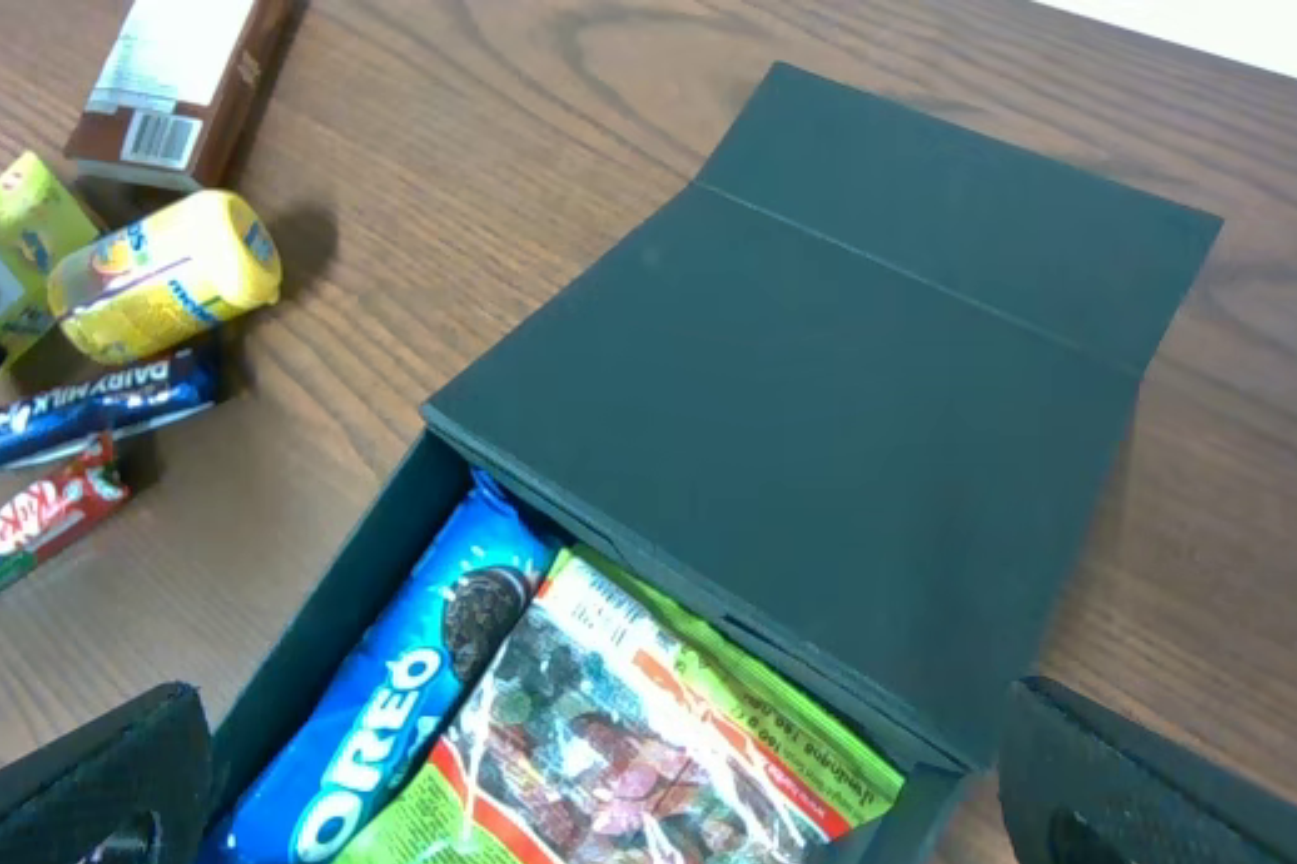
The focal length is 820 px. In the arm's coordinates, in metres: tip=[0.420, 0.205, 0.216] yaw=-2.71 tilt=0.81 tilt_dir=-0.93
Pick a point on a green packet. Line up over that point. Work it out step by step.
Green packet: at (639, 775)
Going straight down, the gripper lands at: (716, 748)
Error right in the image ~ -0.026 m
Error up in the image ~ -0.009 m
Image right, in the arm's axes = (cos(yaw), sin(yaw)) = (cos(-2.71), sin(-2.71)) = (-0.908, -0.418)
Image up, in the arm's axes = (-sin(yaw), cos(yaw)) = (0.418, -0.908)
Move = error right * image right + error up * image up = -0.026 * (-0.908, -0.418) + (-0.009) * (0.418, -0.908) = (0.020, 0.019) m
Target = tip + move = (0.420, 0.205) + (0.020, 0.019) = (0.440, 0.224) m
Length of the move = sqrt(0.020**2 + 0.019**2) = 0.028 m
Already lined up (within 0.02 m)? 0.028 >= 0.02, so no
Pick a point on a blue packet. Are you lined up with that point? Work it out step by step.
Blue packet: at (411, 667)
Going straight down, the gripper lands at: (716, 748)
Error right in the image ~ -0.104 m
Error up in the image ~ 0.026 m
Image right, in the arm's axes = (cos(yaw), sin(yaw)) = (cos(-2.71), sin(-2.71)) = (-0.908, -0.418)
Image up, in the arm's axes = (-sin(yaw), cos(yaw)) = (0.418, -0.908)
Move = error right * image right + error up * image up = -0.104 * (-0.908, -0.418) + 0.026 * (0.418, -0.908) = (0.105, 0.020) m
Target = tip + move = (0.420, 0.205) + (0.105, 0.020) = (0.525, 0.225) m
Length of the move = sqrt(0.105**2 + 0.020**2) = 0.107 m
Lined up (within 0.02 m)? 0.107 >= 0.02, so no
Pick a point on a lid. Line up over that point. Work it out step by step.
Lid: at (812, 396)
Going straight down, the gripper lands at: (716, 748)
Error right in the image ~ 0.041 m
Error up in the image ~ 0.119 m
Image right, in the arm's axes = (cos(yaw), sin(yaw)) = (cos(-2.71), sin(-2.71)) = (-0.908, -0.418)
Image up, in the arm's axes = (-sin(yaw), cos(yaw)) = (0.418, -0.908)
Move = error right * image right + error up * image up = 0.041 * (-0.908, -0.418) + 0.119 * (0.418, -0.908) = (0.013, -0.125) m
Target = tip + move = (0.420, 0.205) + (0.013, -0.125) = (0.433, 0.080) m
Length of the move = sqrt(0.013**2 + (-0.125)**2) = 0.126 m
Already lined up (within 0.02 m)? 0.126 >= 0.02, so no
